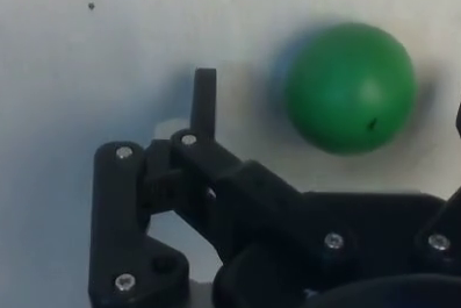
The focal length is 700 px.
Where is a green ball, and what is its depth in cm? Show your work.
Location: (350, 94)
Opposite edges: (303, 136), (398, 42)
Span in pixels = sqrt((398 - 303)^2 + (136 - 42)^2) = 134 px
Actual span ≈ 4.3 cm
Distance from the camera = focal length * actual span / span in pixels = 700 * 4.3 / 134 = 22.5 cm
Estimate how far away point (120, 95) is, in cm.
26.2
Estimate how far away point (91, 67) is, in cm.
25.5
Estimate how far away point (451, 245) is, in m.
0.13
